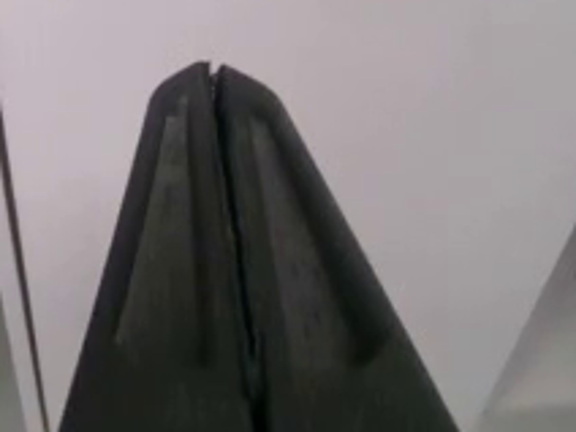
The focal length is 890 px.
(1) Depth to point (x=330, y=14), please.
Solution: Estimated at 0.314 metres.
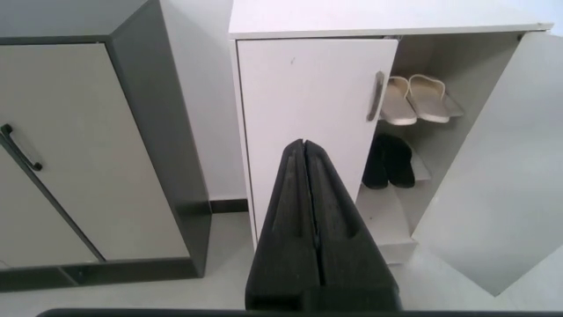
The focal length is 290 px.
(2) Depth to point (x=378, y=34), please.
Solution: Estimated at 0.449 metres.
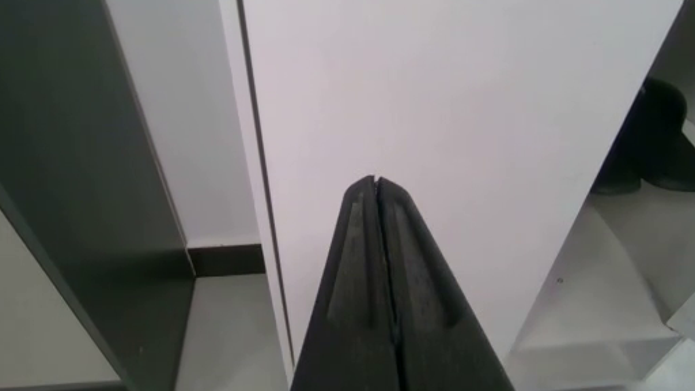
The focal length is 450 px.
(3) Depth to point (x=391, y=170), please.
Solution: Estimated at 0.325 metres.
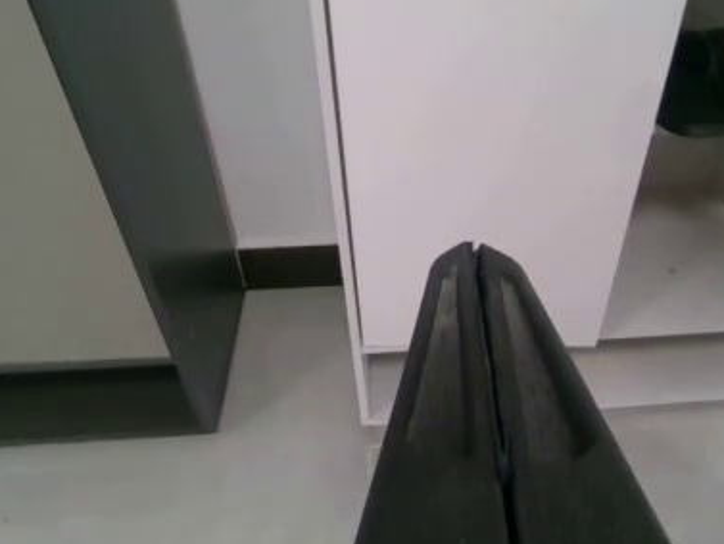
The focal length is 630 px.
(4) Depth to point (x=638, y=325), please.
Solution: Estimated at 0.664 metres.
